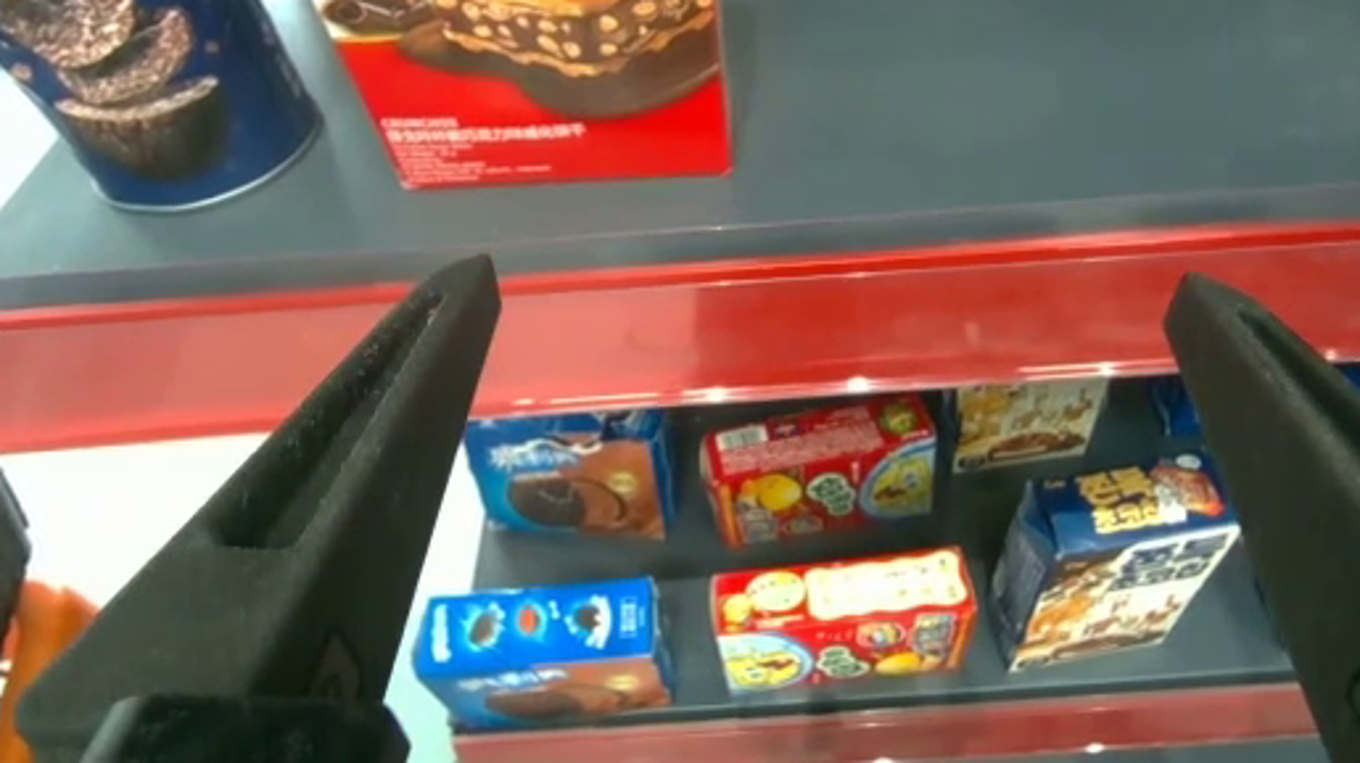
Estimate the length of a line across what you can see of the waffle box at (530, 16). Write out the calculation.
Actual size ≈ 9.4 cm
Edge pixels: (325, 26), (718, 8)
Apparent size = √((718 - 325)² + (26 - 8)²) = 393 px
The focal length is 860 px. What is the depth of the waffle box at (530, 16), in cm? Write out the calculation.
Depth = focal length × actual size / apparent size = 860 × 9.4 / 393 = 20.6 cm
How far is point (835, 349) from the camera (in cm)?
23.5
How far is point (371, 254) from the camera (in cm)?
22.8
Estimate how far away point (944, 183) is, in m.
0.235
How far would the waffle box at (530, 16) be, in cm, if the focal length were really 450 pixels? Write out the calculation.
Depth = focal length × actual size / apparent size = 450 × 9.4 / 393 = 10.8 cm
